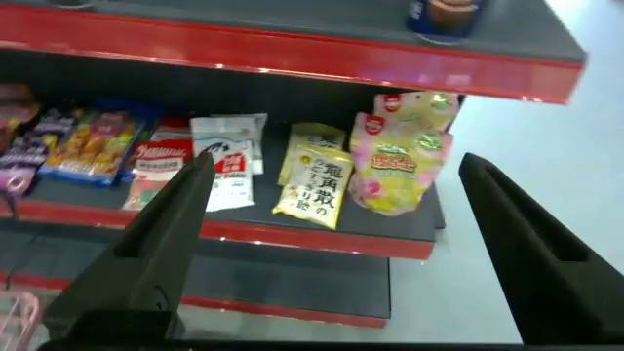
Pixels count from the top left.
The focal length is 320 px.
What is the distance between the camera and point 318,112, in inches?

Looks like 30.8 inches.

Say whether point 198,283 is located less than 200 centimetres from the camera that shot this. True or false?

true

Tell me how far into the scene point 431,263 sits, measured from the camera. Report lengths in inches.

44.3 inches.

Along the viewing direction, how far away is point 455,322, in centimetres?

Depth: 103.1 centimetres.

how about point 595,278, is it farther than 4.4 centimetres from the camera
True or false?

true

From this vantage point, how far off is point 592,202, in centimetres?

About 137.4 centimetres from the camera.

